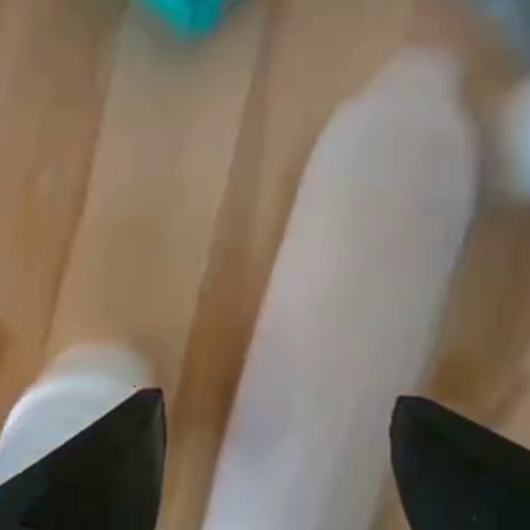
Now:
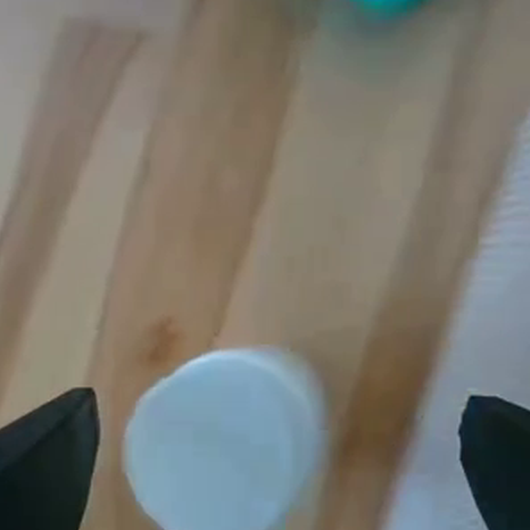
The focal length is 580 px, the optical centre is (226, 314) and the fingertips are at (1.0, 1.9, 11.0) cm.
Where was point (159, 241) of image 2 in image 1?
out of view
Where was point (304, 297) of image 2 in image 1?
[130, 292]
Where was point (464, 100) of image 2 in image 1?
[260, 119]
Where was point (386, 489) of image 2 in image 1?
[214, 456]
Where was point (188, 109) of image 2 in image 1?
out of view
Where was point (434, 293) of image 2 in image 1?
[246, 286]
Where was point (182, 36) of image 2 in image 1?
out of view
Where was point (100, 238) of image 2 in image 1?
out of view
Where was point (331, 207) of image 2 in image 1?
[148, 210]
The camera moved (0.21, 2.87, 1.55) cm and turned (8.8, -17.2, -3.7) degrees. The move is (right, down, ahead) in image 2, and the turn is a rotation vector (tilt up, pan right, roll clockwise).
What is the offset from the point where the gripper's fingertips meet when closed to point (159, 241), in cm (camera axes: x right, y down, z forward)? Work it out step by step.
Same point in image 1: out of view, so can't triangulate
Depth by eye ≈ 19.1 cm
Right of the camera = (x − centre x) × depth ÷ focal length = (159 − 226) × 19.1 ÷ 580 = -2.2 cm
Down from the camera = (y − centre y) × depth ÷ focal length = (241 − 314) × 19.1 ÷ 580 = -2.4 cm
From the fingertips = (right, down, depth) − fingertips = (-2.2, -2.4, 19.1) − (1.0, 1.9, 11.0) = (-3.2, -4.3, 8.1) cm
Between the fingers? no
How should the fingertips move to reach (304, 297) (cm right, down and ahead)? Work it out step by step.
Same point in image 1: (130, 292)
Lens distortion: small
Without the rotation = (130, 292) rotated by (-8.8, 17.2, 3.7) degrees = (304, 381)
Disparity in y = 381 − 297 = 84 px
Pixels from centre = 381 − 314 = 67 px
Depth = (focal length × move down − pixels from centre × move ahead) ÷ disparity = (580 × 2.87 − 67 × 1.55) ÷ 84 = (1664.6 − 103.85) ÷ 84 = 1560.75 ÷ 84 = 18.6 cm
Right of the camera = (x − centre x) × depth ÷ focal length = (304 − 226) × 18.6 ÷ 580 = 2.5 cm
Down from the camera = (y − centre y) × depth ÷ focal length = (297 − 314) × 18.6 ÷ 580 = -0.5 cm
From the fingertips = (right, down, depth) − fingertips = (2.5, -0.5, 18.6) − (1.0, 1.9, 11.0) = (1.5, -2.4, 7.6) cm
Between the fingers? no
